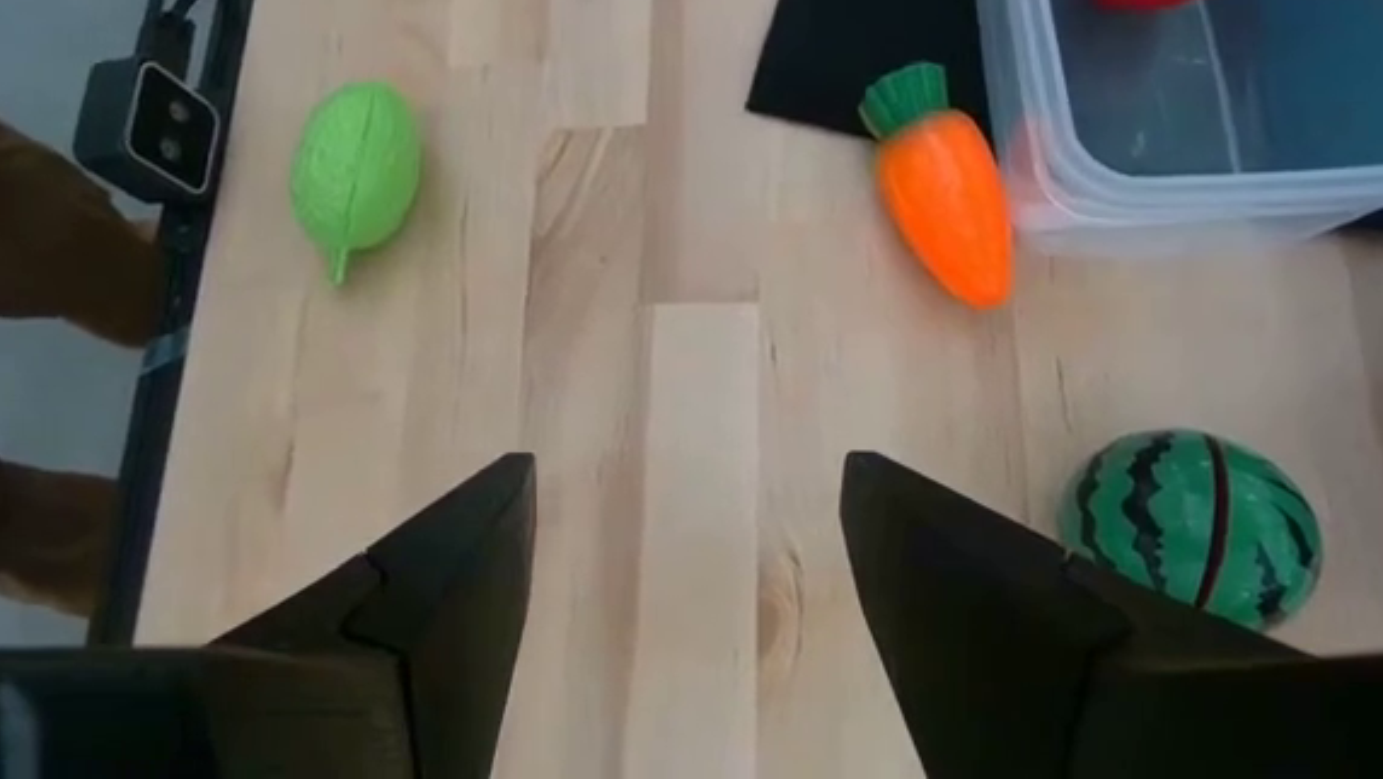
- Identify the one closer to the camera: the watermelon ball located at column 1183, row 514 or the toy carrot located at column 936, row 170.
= watermelon ball
